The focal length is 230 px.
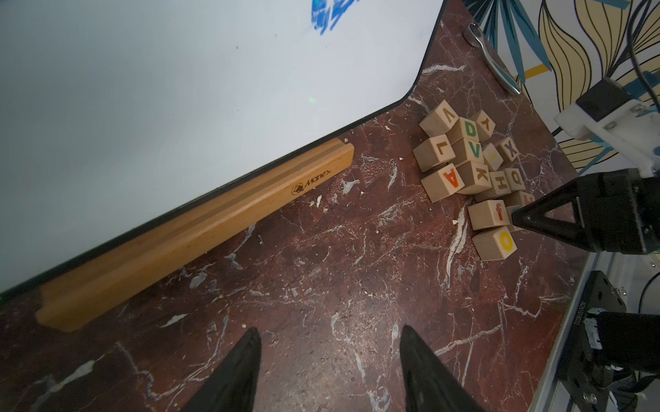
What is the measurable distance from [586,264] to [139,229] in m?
0.587

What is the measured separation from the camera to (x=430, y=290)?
0.822 feet

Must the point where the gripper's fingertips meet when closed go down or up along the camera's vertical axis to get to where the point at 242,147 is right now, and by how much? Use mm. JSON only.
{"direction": "up", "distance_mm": 83}

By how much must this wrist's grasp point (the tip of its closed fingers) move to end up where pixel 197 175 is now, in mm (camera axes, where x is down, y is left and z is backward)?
(-66, 75, -35)

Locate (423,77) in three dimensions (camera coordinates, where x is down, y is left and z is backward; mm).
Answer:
(-180, -142, -348)

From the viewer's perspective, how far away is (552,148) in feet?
1.444

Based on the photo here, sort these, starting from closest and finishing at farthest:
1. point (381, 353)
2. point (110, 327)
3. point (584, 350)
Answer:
1. point (110, 327)
2. point (381, 353)
3. point (584, 350)

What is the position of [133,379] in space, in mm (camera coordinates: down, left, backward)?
(105, 126, -148)

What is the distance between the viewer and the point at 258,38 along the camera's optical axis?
0.109 metres

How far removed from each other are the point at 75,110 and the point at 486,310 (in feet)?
1.203

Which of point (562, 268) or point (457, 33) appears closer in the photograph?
point (562, 268)

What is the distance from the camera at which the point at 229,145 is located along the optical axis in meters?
0.133

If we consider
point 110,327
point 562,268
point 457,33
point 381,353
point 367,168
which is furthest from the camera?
point 457,33

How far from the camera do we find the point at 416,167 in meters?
0.293

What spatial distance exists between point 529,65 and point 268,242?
62.3 cm

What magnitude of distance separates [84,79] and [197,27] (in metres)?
0.043

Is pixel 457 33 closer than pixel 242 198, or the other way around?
pixel 242 198

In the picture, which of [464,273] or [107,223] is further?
[464,273]

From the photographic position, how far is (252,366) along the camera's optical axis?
8.6 centimetres

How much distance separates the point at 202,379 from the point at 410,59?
11.26 inches

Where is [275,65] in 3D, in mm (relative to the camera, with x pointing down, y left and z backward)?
(-70, 29, -123)

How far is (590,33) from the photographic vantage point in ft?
1.321

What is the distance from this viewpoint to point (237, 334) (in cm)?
17.5

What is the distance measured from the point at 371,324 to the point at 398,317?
0.104ft

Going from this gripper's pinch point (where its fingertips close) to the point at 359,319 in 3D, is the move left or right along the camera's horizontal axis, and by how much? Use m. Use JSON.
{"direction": "right", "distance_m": 0.028}

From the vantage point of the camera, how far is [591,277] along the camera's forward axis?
36.5 cm

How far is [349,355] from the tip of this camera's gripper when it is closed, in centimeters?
12.9
